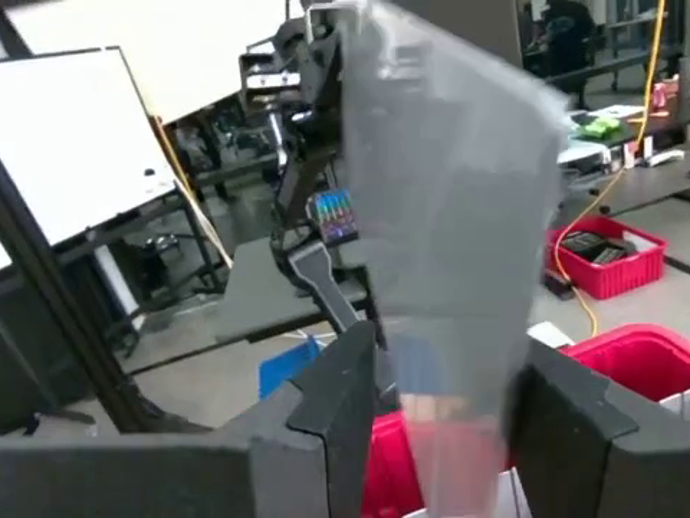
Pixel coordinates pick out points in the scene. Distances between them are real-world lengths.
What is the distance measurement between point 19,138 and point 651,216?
3.563 m

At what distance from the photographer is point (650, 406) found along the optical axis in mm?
62

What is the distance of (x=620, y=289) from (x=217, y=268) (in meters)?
2.690

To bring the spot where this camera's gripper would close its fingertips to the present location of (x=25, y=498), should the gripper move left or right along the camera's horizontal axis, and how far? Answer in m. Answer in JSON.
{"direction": "left", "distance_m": 0.047}

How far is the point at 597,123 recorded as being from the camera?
2.255 metres

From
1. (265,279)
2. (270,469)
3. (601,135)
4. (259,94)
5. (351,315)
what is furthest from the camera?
(601,135)

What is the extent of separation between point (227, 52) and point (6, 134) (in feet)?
4.029

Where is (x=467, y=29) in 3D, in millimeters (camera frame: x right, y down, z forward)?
(787, -1464, 2913)

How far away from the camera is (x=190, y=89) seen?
2.896m

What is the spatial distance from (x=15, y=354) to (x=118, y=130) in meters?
1.232

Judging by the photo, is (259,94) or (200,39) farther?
(200,39)

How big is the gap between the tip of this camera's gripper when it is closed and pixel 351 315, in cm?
68.4

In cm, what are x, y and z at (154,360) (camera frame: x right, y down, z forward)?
(-113.2, 60.8, 291.4)

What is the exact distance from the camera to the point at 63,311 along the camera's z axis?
631mm

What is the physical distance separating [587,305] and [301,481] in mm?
2533

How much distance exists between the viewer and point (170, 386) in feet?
8.502

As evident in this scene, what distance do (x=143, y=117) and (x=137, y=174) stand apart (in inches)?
13.57

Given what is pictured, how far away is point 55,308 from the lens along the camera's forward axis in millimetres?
627

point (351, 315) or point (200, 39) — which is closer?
point (351, 315)

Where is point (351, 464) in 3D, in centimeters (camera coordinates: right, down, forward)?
(0.1, 3.4, 7.8)

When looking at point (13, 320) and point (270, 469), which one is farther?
point (13, 320)

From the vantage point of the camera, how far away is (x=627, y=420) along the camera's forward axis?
59mm

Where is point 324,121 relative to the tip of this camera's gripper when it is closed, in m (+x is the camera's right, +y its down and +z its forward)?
(-0.042, -0.162, 0.384)

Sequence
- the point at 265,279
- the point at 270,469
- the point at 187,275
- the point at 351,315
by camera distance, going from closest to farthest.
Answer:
1. the point at 270,469
2. the point at 351,315
3. the point at 265,279
4. the point at 187,275

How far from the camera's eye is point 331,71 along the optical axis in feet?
1.347

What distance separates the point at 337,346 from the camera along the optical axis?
0.302 ft

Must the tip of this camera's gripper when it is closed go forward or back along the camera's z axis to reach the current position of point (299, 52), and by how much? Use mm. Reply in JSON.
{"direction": "forward", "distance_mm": 331}
